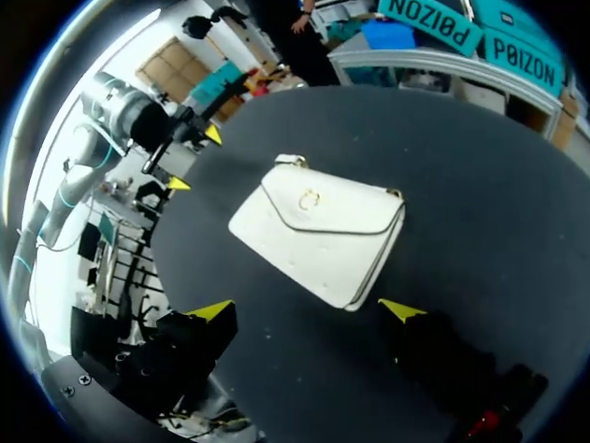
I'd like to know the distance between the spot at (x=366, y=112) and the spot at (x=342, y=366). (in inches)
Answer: 16.7 in
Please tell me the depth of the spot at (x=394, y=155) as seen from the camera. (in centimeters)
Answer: 26.5 cm
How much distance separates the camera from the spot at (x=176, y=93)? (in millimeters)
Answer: 2057 mm
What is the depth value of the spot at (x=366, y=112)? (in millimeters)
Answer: 336 mm
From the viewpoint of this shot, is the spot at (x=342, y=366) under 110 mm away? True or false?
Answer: False
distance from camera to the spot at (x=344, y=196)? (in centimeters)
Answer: 21.2 cm
